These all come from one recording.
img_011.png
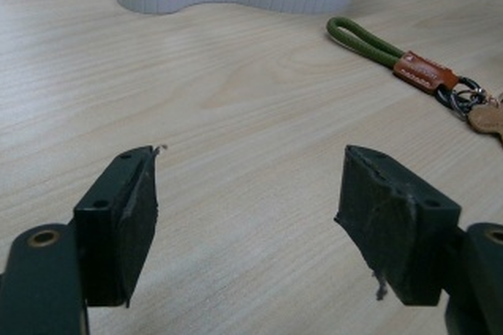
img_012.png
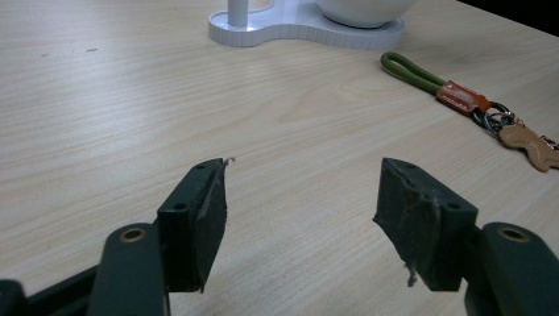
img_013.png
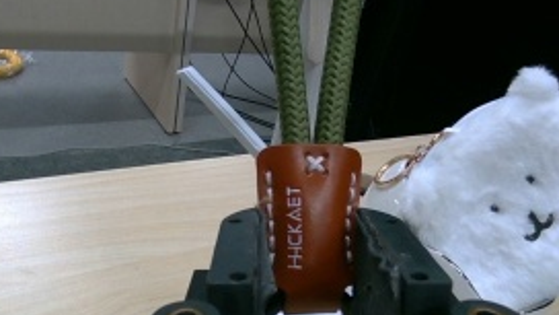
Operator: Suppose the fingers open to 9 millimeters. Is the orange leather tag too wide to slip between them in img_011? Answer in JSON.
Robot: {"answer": true}
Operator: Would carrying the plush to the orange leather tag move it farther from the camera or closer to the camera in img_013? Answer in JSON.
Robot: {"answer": "closer"}
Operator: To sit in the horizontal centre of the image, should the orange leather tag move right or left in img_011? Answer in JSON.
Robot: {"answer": "left"}
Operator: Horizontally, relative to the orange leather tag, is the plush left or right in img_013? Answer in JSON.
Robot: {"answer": "right"}
